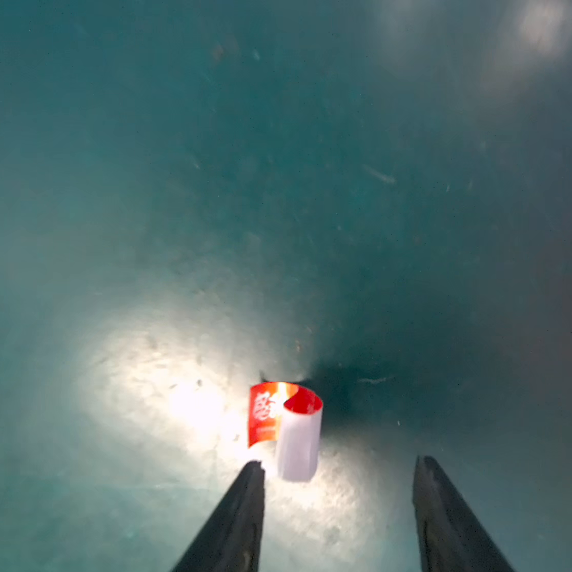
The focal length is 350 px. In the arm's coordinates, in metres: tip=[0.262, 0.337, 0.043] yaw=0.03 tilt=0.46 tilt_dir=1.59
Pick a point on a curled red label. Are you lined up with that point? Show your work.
Curled red label: pixel (285, 426)
Spot straight below the gripper: (334, 434)
Offset right in the picture ≈ -0.017 m
Offset up in the picture ≈ 0.009 m
Picture right, in the arm's axes = (cos(yaw), sin(yaw)) = (cos(0.03), sin(0.03)) = (1.000, 0.030)
Picture up, in the arm's axes = (-sin(yaw), cos(yaw)) = (-0.030, 1.000)
Move = offset right · picture right + offset up · picture up = -0.017 · (1.000, 0.030) + 0.009 · (-0.030, 1.000) = (-0.017, 0.008) m
Goal = tip + move = (0.262, 0.337) + (-0.017, 0.008) = (0.245, 0.345) m
Distance to move = √((-0.017)² + 0.008²) = 0.019 m
Lined up (within 0.02 m)? 0.019 < 0.02, so yes
